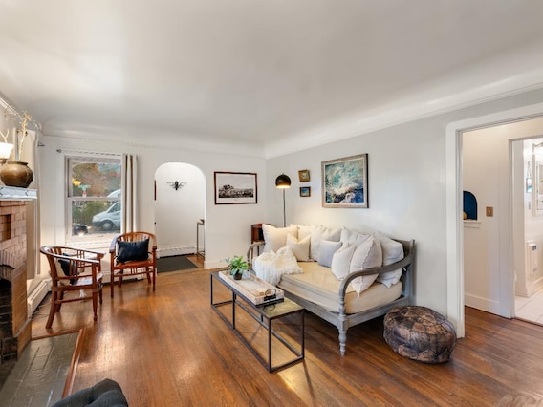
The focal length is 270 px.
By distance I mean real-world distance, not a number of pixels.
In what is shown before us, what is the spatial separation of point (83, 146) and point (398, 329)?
4.91 m

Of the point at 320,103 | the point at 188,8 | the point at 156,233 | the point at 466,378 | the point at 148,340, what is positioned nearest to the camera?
the point at 188,8

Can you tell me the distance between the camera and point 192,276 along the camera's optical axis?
4767mm

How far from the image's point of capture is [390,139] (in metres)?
3.20

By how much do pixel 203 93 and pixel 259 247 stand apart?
307 centimetres

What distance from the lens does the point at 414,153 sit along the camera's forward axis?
2928mm

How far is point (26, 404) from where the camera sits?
1.83 meters

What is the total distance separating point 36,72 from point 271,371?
3.24 meters

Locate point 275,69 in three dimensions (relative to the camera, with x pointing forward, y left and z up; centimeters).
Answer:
(232, -4, 116)

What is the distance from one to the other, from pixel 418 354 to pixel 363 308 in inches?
21.7

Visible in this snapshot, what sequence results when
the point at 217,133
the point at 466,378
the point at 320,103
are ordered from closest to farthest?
1. the point at 466,378
2. the point at 320,103
3. the point at 217,133

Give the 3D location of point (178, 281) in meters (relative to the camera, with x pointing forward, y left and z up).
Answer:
(4.51, 1.54, -1.29)

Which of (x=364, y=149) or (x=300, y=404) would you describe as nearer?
(x=300, y=404)

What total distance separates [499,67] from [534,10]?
28.1 inches

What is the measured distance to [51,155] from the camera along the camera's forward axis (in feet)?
13.4

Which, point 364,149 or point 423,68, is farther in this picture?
point 364,149

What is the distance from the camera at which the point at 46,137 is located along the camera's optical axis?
159 inches

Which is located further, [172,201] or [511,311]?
[172,201]

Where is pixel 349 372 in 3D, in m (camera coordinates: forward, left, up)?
(2.13, -0.63, -1.35)

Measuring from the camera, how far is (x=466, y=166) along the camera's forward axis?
3.41 metres

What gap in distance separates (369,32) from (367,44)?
154 mm

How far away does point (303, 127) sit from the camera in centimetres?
421

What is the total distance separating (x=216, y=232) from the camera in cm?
533
